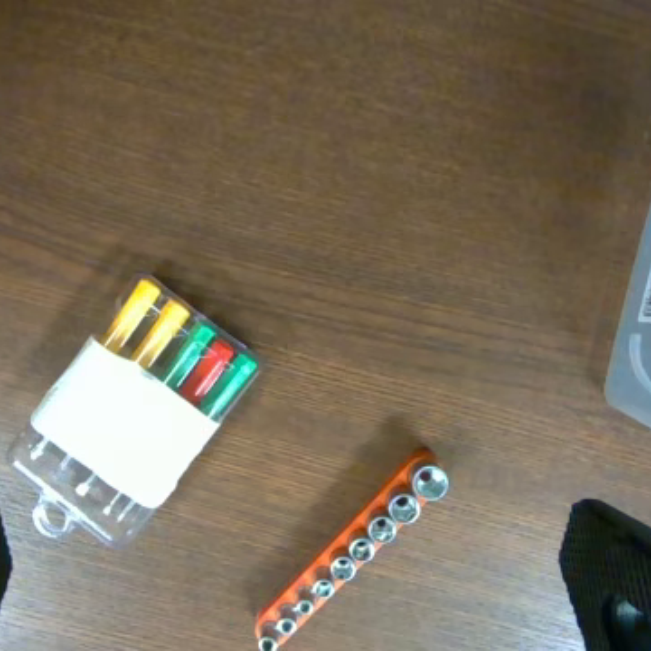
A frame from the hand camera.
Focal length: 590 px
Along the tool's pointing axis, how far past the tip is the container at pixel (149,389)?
148 mm
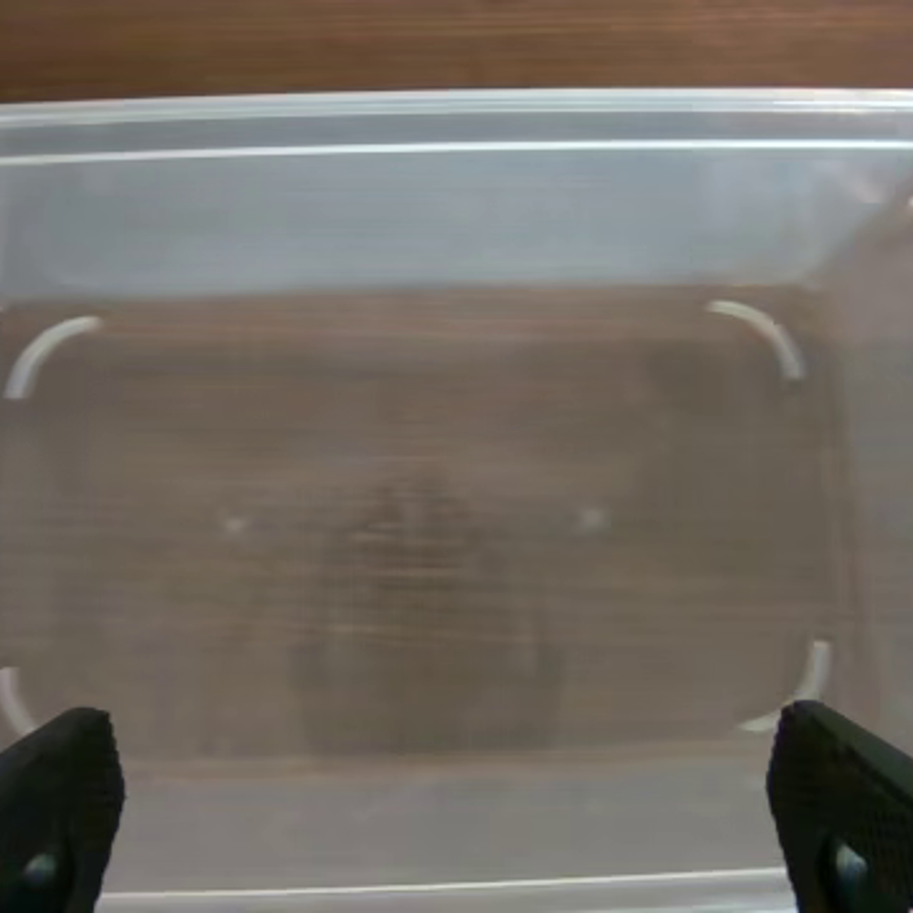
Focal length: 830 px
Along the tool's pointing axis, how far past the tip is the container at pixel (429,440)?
190 mm
